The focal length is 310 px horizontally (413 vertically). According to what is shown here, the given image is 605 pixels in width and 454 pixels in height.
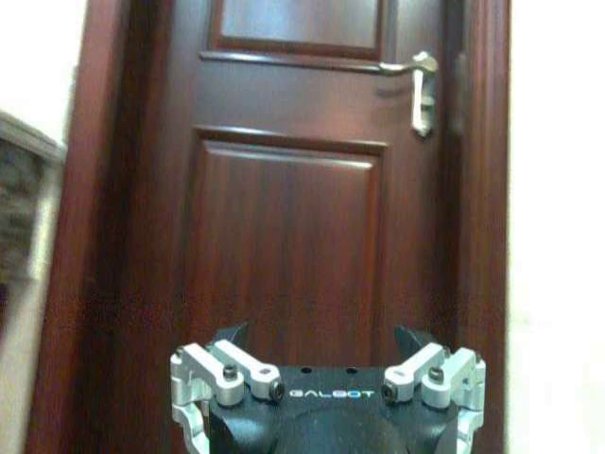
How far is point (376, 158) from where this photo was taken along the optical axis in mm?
679

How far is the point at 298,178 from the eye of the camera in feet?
2.24

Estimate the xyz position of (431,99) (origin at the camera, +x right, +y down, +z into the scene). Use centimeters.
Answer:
(27.3, -21.8, 67.3)

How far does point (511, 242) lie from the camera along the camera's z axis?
556 millimetres

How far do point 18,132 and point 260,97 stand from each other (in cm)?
43.2

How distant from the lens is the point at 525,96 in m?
0.58

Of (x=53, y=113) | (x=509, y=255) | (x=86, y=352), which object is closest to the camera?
(x=509, y=255)

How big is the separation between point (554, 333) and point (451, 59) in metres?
0.45

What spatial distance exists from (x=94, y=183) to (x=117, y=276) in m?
0.15

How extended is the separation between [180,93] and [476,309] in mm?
706

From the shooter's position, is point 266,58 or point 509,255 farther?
point 266,58

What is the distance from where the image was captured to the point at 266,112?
69.7 cm

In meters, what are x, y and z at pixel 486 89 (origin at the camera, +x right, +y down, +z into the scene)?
(0.332, -0.198, 0.566)

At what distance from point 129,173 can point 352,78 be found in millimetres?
514

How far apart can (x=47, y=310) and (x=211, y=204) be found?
328 mm

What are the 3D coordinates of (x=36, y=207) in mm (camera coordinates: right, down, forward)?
(-501, -33, 559)

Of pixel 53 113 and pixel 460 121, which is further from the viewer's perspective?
pixel 53 113

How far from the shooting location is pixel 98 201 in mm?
581

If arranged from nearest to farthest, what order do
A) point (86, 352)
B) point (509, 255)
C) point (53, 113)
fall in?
1. point (509, 255)
2. point (86, 352)
3. point (53, 113)

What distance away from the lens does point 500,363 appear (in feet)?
1.69

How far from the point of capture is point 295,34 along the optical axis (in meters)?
0.71

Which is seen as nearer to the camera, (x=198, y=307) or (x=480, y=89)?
(x=480, y=89)

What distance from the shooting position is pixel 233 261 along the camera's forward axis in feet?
2.21
